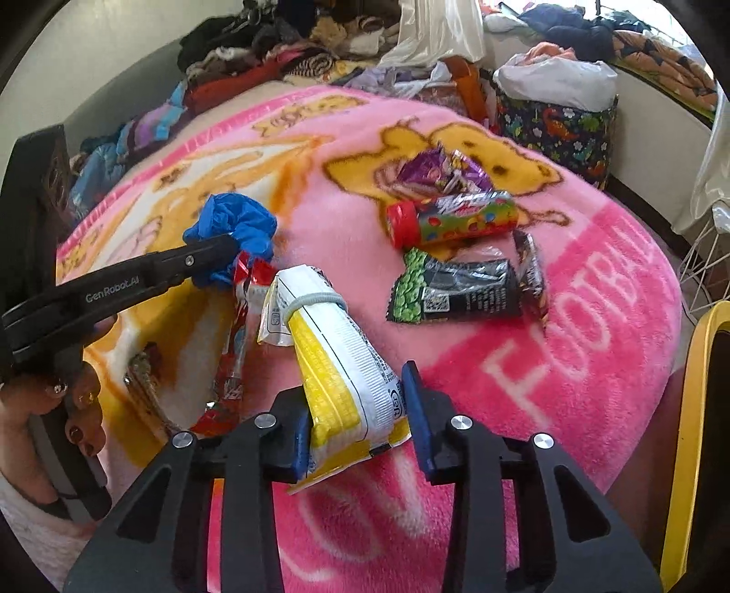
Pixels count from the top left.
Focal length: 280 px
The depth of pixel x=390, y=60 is 108 centimeters.
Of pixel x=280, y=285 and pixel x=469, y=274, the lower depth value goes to pixel x=280, y=285.
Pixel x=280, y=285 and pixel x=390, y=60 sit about 158 centimeters from each other.
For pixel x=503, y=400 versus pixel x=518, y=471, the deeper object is pixel x=503, y=400.
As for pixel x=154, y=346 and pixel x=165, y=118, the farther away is pixel x=165, y=118.
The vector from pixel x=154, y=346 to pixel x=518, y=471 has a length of 20 centimeters.
